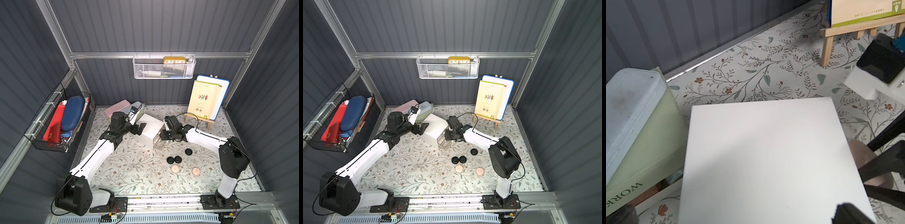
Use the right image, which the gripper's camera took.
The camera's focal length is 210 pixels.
Query: How far should the end effector advance along its axis to be level with the pale green box at 638,169?
Result: Looks like 13.1 cm.
Query: Am I to the right of the pale green box at 638,169, meaning I should slide left? Answer yes or no.
Result: Yes.
